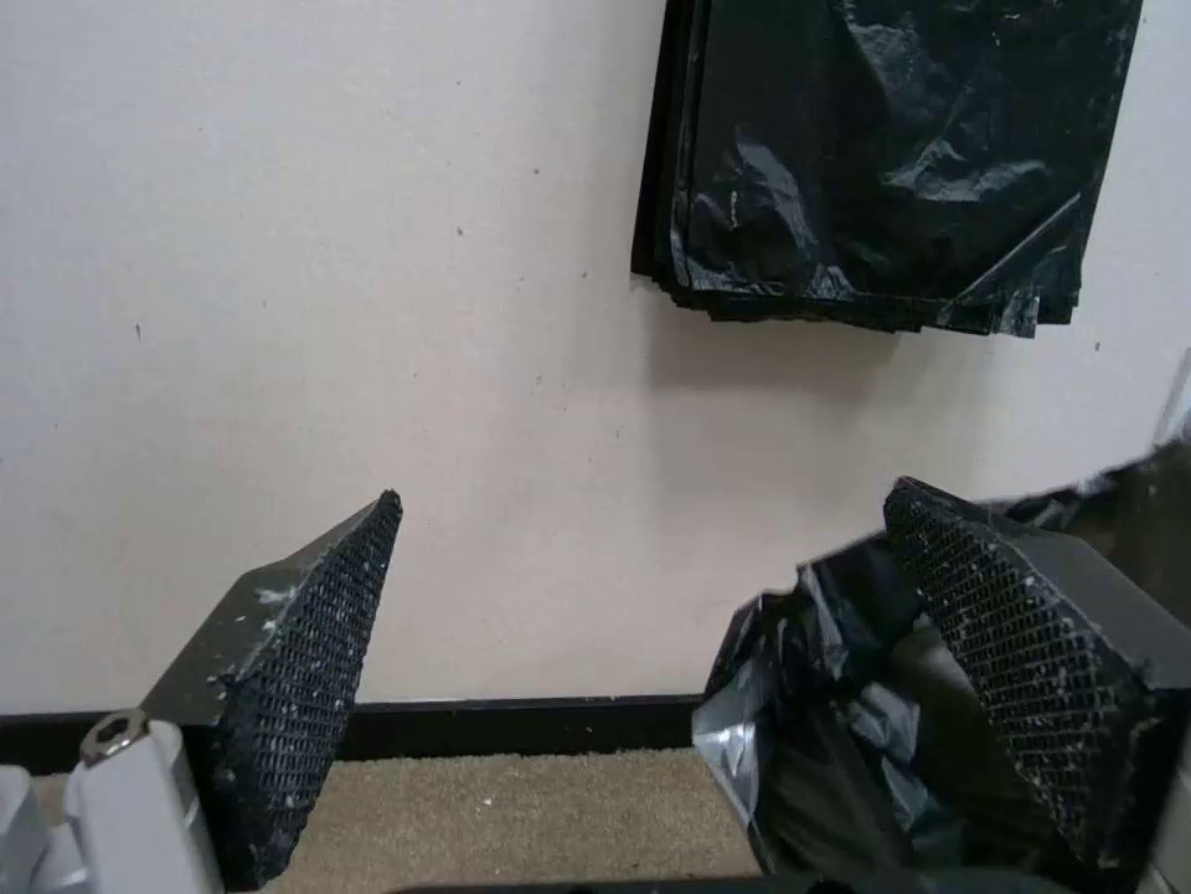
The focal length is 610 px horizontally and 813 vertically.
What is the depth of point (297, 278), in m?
0.500
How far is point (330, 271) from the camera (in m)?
0.502
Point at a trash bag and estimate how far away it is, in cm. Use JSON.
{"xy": [866, 163], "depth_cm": 44.9}
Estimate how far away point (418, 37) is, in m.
0.457
